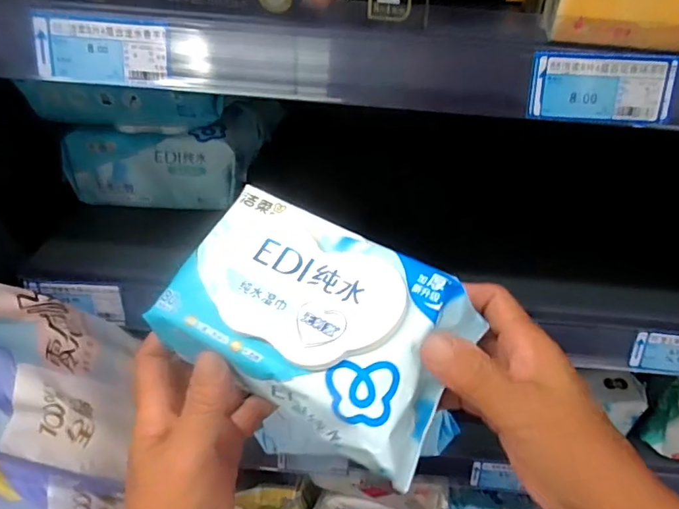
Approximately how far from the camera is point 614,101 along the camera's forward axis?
298 mm

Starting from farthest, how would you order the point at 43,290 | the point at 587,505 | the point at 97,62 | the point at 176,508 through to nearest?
the point at 43,290 → the point at 97,62 → the point at 176,508 → the point at 587,505

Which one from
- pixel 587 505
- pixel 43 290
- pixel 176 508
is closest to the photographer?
pixel 587 505

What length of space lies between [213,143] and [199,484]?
0.340 meters

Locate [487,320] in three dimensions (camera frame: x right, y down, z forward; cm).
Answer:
(9.3, 4.1, 30.9)

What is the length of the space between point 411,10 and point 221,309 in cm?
20.6

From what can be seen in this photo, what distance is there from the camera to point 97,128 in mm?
528

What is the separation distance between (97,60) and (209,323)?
0.183 metres

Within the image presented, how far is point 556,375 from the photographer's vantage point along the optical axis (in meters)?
0.263

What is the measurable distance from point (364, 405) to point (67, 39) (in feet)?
0.936

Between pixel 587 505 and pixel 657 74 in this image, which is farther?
pixel 657 74

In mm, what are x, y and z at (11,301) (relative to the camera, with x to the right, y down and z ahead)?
(-257, 37, 418)

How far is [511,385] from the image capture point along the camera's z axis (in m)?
0.253

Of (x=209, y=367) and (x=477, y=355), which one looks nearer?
(x=477, y=355)

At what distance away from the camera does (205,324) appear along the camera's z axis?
283mm

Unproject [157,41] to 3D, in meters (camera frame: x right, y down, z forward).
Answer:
(-0.111, -0.131, 0.320)

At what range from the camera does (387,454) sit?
0.820ft

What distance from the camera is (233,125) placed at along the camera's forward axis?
0.555 m

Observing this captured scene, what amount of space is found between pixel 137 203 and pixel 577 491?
48.6cm

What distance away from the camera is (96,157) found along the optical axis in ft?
1.731

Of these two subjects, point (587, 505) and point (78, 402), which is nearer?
point (587, 505)

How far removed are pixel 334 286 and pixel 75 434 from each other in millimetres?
204

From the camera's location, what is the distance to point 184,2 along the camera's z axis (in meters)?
0.315
